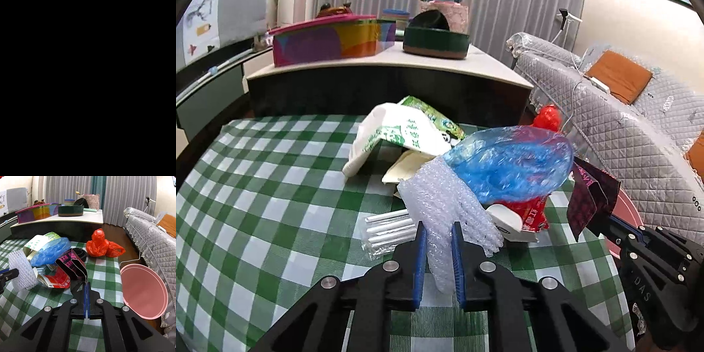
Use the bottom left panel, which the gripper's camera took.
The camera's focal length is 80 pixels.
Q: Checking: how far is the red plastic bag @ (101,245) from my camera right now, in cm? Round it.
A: It's about 24 cm away.
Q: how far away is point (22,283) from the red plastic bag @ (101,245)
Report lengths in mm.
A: Close to 227 mm.
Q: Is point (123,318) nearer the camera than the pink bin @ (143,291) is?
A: Yes.
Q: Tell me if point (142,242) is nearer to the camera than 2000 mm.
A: Yes.
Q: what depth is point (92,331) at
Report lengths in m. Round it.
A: The camera is 0.12 m from point (92,331).
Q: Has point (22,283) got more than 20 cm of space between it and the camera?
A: No.
